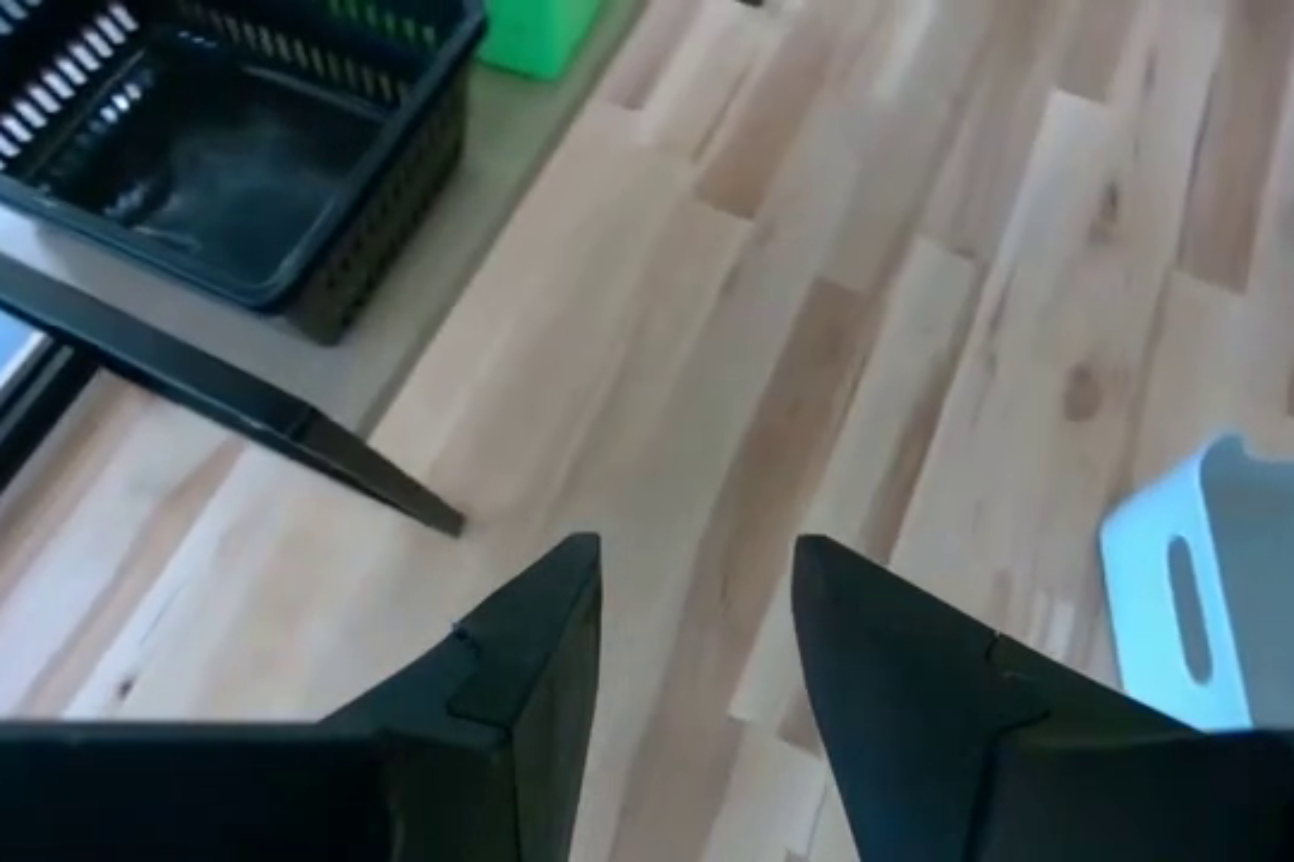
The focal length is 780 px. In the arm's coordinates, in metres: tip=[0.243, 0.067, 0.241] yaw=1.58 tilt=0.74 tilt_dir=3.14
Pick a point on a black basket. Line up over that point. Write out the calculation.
Black basket: pixel (228, 132)
Where the gripper would land: (660, 703)
Offset right in the picture ≈ -0.155 m
Offset up in the picture ≈ 0.180 m
Picture right, in the arm's axes = (cos(yaw), sin(yaw)) = (cos(1.58), sin(1.58)) = (-0.009, 1.000)
Picture up, in the arm's axes = (-sin(yaw), cos(yaw)) = (-1.000, -0.009)
Move = offset right * picture right + offset up * picture up = -0.155 * (-0.009, 1.000) + 0.180 * (-1.000, -0.009) = (-0.179, -0.157) m
Goal = tip + move = (0.243, 0.067) + (-0.179, -0.157) = (0.064, -0.090) m
Distance to move = sqrt((-0.179)^2 + (-0.157)^2) = 0.238 m
Lined up before the move (within 0.02 m)? 0.238 >= 0.02, so no
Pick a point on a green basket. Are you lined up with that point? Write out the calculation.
Green basket: pixel (535, 39)
Where the gripper would land: (660, 703)
Offset right in the picture ≈ -0.045 m
Offset up in the picture ≈ 0.206 m
Picture right, in the arm's axes = (cos(yaw), sin(yaw)) = (cos(1.58), sin(1.58)) = (-0.009, 1.000)
Picture up, in the arm's axes = (-sin(yaw), cos(yaw)) = (-1.000, -0.009)
Move = offset right * picture right + offset up * picture up = -0.045 * (-0.009, 1.000) + 0.206 * (-1.000, -0.009) = (-0.206, -0.047) m
Goal = tip + move = (0.243, 0.067) + (-0.206, -0.047) = (0.037, 0.020) m
Distance to move = sqrt((-0.206)^2 + (-0.047)^2) = 0.211 m
Lined up (within 0.02 m)? 0.211 >= 0.02, so no
